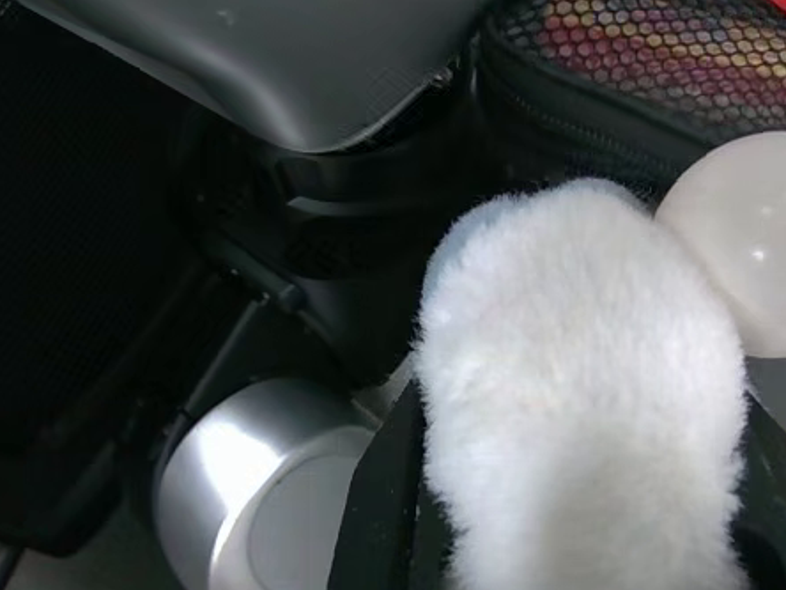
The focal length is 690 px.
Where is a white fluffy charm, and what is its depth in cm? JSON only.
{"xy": [588, 406], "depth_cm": 6.5}
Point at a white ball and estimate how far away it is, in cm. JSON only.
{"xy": [783, 240], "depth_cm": 8.3}
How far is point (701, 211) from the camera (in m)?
0.09
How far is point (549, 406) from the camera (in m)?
0.07
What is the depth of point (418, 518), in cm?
6.4
